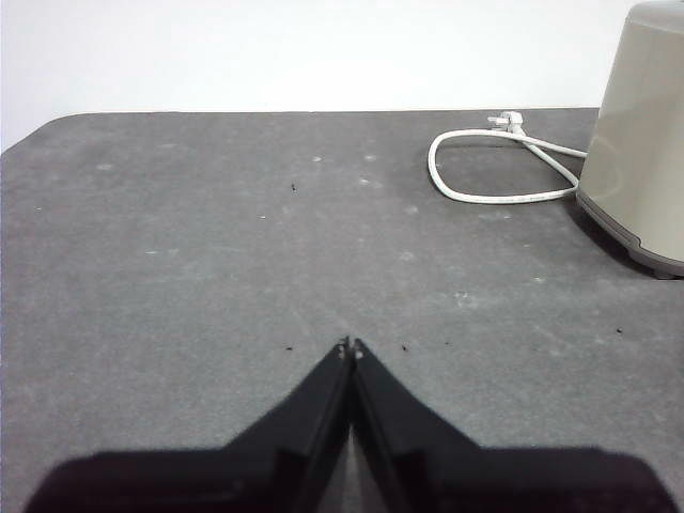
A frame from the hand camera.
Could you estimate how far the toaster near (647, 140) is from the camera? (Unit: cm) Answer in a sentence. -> The photo places the toaster near (647, 140) at a depth of 35.6 centimetres.
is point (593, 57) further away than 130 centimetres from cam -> No.
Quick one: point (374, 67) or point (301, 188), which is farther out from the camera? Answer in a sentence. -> In this photo, of point (301, 188) and point (374, 67), the more distant one is point (374, 67).
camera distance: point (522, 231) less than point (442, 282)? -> No.
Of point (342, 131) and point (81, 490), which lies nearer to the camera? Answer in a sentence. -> Of point (342, 131) and point (81, 490), the one in front from the camera's view is point (81, 490).
